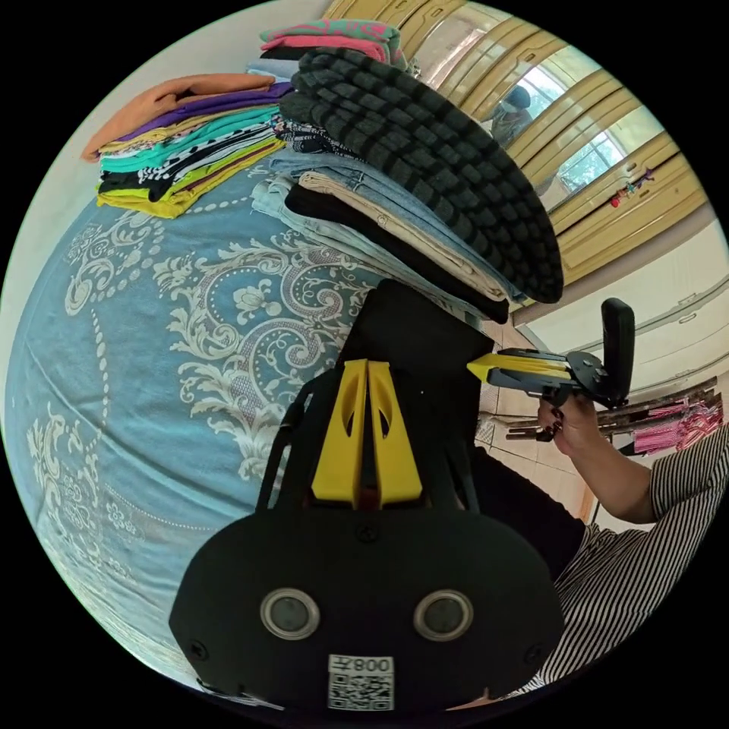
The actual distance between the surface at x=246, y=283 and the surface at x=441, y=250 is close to twenty-five centimetres.
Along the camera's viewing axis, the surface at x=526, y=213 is fifteen centimetres out.
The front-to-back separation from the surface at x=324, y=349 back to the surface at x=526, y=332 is one hundred fourteen centimetres.
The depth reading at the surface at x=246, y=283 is twenty-three centimetres.
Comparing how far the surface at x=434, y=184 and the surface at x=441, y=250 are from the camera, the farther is the surface at x=441, y=250.
